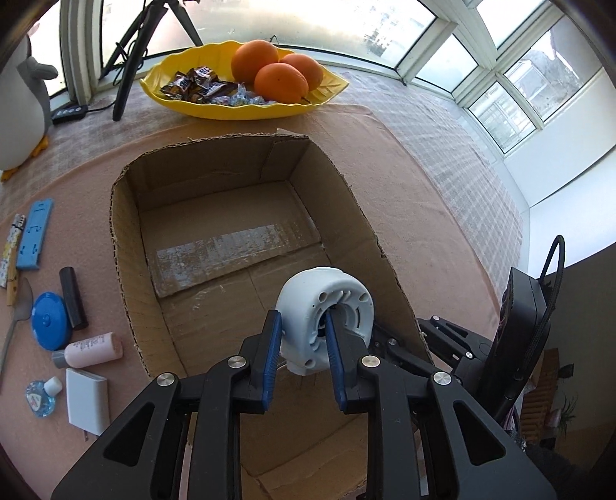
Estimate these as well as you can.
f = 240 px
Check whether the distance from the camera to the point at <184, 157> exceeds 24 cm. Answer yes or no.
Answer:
no
